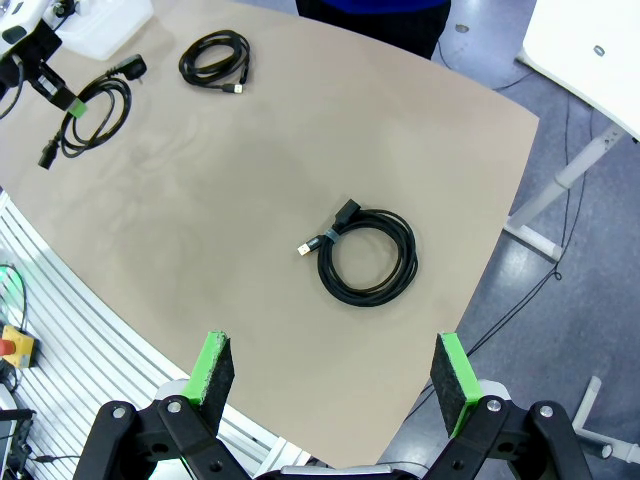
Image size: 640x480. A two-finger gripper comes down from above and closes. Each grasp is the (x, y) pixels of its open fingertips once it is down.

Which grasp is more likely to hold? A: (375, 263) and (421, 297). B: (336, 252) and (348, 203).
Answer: A

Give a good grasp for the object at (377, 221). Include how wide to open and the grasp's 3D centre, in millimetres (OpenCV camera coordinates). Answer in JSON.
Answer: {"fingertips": [[388, 260], [424, 265]], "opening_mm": 46, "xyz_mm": [105, 18, 443]}

